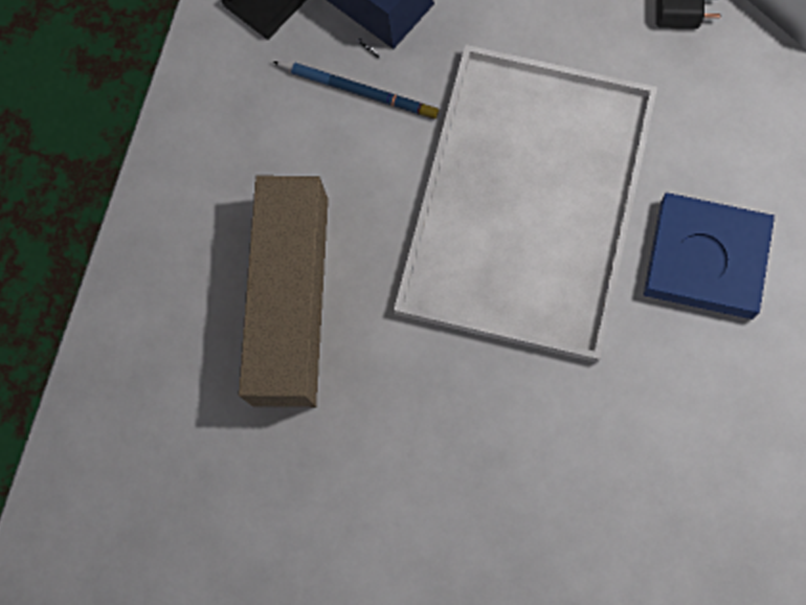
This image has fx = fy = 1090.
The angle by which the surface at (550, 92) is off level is 0°.
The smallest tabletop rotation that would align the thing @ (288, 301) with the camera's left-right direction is 88°.
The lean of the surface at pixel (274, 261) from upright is 90°.
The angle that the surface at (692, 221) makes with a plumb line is 90°.
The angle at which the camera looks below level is 76°.
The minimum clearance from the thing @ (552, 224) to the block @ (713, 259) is 23 millimetres.
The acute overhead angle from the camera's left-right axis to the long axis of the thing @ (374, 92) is 20°.
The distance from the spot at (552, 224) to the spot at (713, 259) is 132 millimetres.
